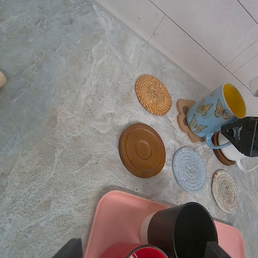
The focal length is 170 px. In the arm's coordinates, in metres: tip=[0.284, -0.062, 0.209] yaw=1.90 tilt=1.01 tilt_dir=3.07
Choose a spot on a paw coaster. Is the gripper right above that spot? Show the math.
Paw coaster: pixel (182, 117)
Spot straight below the gripper: (67, 239)
Gap right in the image ≈ 0.244 m
Gap up in the image ≈ 0.268 m
Image right, in the arm's axes = (cos(yaw), sin(yaw)) = (cos(1.90), sin(1.90)) = (-0.323, 0.946)
Image up, in the arm's axes = (-sin(yaw), cos(yaw)) = (-0.946, -0.323)
Move = gap right × image right + gap up × image up = 0.244 × (-0.323, 0.946) + 0.268 × (-0.946, -0.323) = (-0.332, 0.144) m
New position = tip + move = (0.284, -0.062) + (-0.332, 0.144) = (-0.048, 0.082) m
Length of the move = √((-0.332)² + 0.144²) = 0.362 m
Lined up (within 0.02 m)? 0.362 ≥ 0.02, so no
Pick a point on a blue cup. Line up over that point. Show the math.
Blue cup: pixel (213, 110)
Spot straight below the gripper: (67, 239)
Gap right in the image ≈ 0.257 m
Gap up in the image ≈ 0.240 m
Image right, in the arm's axes = (cos(yaw), sin(yaw)) = (cos(1.90), sin(1.90)) = (-0.323, 0.946)
Image up, in the arm's axes = (-sin(yaw), cos(yaw)) = (-0.946, -0.323)
Move = gap right × image right + gap up × image up = 0.257 × (-0.323, 0.946) + 0.240 × (-0.946, -0.323) = (-0.310, 0.166) m
New position = tip + move = (0.284, -0.062) + (-0.310, 0.166) = (-0.026, 0.104) m
Length of the move = √((-0.310)² + 0.166²) = 0.352 m
Lined up before the move (within 0.02 m)? 0.352 ≥ 0.02, so no
